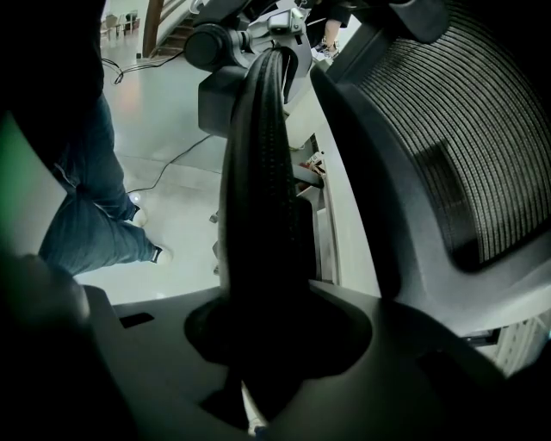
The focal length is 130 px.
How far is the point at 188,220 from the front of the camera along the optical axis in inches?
35.28

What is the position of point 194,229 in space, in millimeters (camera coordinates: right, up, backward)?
(-643, -91, -899)

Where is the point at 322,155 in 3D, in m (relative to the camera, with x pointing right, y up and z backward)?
(0.433, 0.604, -1.154)

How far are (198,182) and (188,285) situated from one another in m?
0.79

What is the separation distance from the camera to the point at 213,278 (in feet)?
2.84

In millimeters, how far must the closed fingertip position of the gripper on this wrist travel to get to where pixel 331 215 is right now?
621

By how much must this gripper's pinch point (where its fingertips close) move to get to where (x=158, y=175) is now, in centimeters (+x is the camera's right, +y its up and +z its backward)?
(-91.1, 38.1, -66.4)

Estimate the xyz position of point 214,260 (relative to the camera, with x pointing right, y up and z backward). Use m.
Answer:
(-0.480, -0.327, -0.910)

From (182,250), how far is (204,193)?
48.8 centimetres

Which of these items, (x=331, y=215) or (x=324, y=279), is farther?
(x=324, y=279)

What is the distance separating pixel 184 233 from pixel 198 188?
390mm

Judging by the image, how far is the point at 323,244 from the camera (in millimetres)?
1024

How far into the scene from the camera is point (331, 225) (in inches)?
25.46

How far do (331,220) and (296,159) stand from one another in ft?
3.19

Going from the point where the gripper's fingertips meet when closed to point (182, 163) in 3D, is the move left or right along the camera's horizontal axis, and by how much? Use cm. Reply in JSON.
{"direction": "left", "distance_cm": 65.0}

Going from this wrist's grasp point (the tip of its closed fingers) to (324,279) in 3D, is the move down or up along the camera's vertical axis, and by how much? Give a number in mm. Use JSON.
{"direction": "down", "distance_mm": 432}

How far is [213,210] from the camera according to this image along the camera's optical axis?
100.5cm

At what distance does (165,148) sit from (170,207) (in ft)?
1.46

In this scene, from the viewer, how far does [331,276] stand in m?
0.88

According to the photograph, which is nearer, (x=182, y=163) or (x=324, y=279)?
(x=182, y=163)

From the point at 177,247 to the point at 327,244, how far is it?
3.749 feet

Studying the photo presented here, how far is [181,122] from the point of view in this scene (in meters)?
0.78

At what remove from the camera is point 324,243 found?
39.91 inches

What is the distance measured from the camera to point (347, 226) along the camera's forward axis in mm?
569
